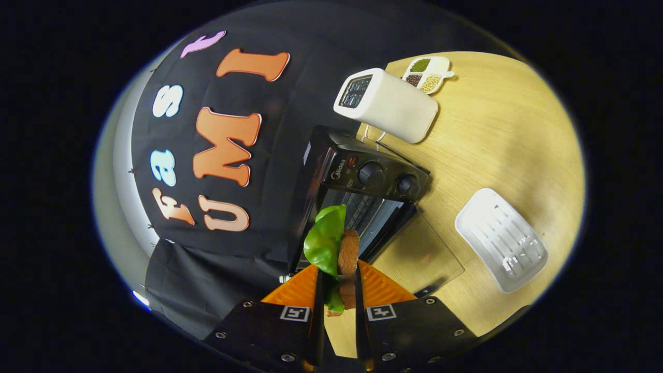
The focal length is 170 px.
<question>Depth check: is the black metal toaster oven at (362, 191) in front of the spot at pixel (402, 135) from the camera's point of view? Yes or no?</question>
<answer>Yes</answer>
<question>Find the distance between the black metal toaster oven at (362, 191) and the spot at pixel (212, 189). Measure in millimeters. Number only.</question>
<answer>783</answer>
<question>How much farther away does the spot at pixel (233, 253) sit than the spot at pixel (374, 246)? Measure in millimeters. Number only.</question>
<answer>632</answer>
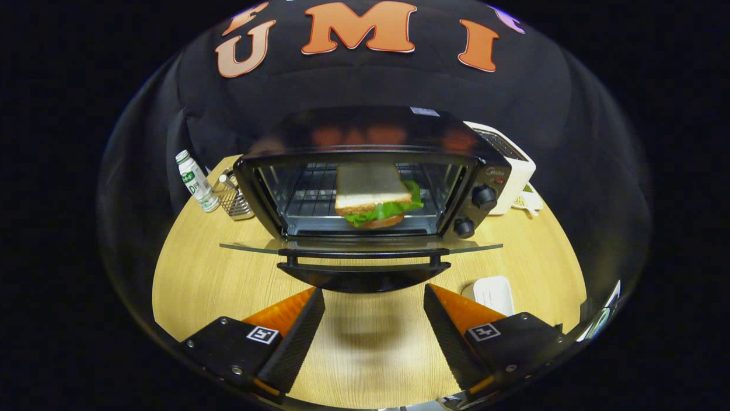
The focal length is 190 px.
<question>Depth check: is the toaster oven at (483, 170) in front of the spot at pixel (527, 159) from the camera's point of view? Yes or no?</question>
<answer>Yes</answer>
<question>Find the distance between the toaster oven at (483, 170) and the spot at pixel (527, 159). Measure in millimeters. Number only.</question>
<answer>208</answer>
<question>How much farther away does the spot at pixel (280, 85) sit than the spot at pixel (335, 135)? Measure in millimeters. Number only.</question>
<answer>285</answer>
